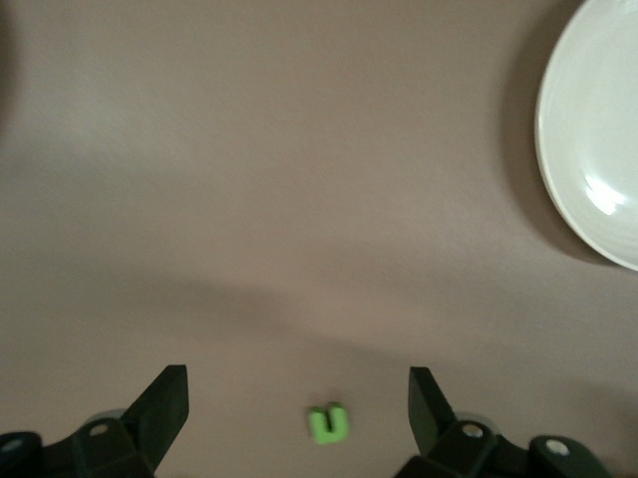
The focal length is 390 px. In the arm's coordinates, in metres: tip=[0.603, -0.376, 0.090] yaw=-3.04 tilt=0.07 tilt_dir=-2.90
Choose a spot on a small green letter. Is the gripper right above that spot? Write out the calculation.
Small green letter: pixel (329, 421)
Where the gripper would land: (296, 325)
Gap right in the picture ≈ 0.021 m
Gap up in the picture ≈ -0.070 m
Picture right, in the arm's axes = (cos(yaw), sin(yaw)) = (cos(-3.04), sin(-3.04)) = (-0.995, -0.101)
Picture up, in the arm's axes = (-sin(yaw), cos(yaw)) = (0.101, -0.995)
Move = gap right · picture right + gap up · picture up = 0.021 · (-0.995, -0.101) + (-0.070) · (0.101, -0.995) = (-0.028, 0.068) m
Goal = tip + move = (0.603, -0.376) + (-0.028, 0.068) = (0.575, -0.308) m
Distance to move = √((-0.028)² + 0.068²) = 0.074 m
Lined up (within 0.02 m)? 0.074 ≥ 0.02, so no
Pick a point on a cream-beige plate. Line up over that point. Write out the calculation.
Cream-beige plate: pixel (598, 129)
Where the gripper would land: (296, 325)
Gap right in the picture ≈ 0.195 m
Gap up in the picture ≈ 0.124 m
Picture right, in the arm's axes = (cos(yaw), sin(yaw)) = (cos(-3.04), sin(-3.04)) = (-0.995, -0.101)
Picture up, in the arm's axes = (-sin(yaw), cos(yaw)) = (0.101, -0.995)
Move = gap right · picture right + gap up · picture up = 0.195 · (-0.995, -0.101) + 0.124 · (0.101, -0.995) = (-0.182, -0.143) m
Goal = tip + move = (0.603, -0.376) + (-0.182, -0.143) = (0.421, -0.519) m
Distance to move = √((-0.182)² + (-0.143)²) = 0.231 m
Already lined up (within 0.02 m)? 0.231 ≥ 0.02, so no
